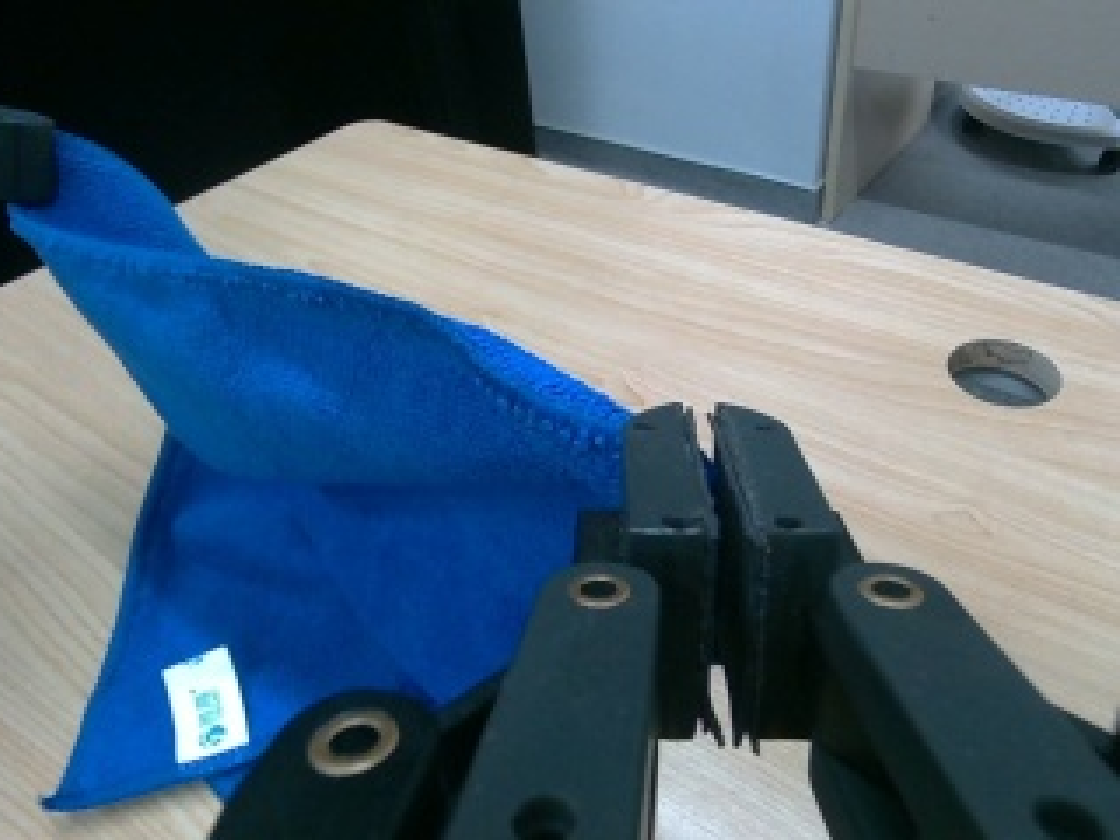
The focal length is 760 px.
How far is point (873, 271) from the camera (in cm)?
42.3
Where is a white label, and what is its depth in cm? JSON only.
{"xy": [208, 708], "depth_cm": 25.3}
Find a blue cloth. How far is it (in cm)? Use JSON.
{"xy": [309, 586], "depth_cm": 27.7}
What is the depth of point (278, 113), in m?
1.22
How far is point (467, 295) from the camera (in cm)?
43.4
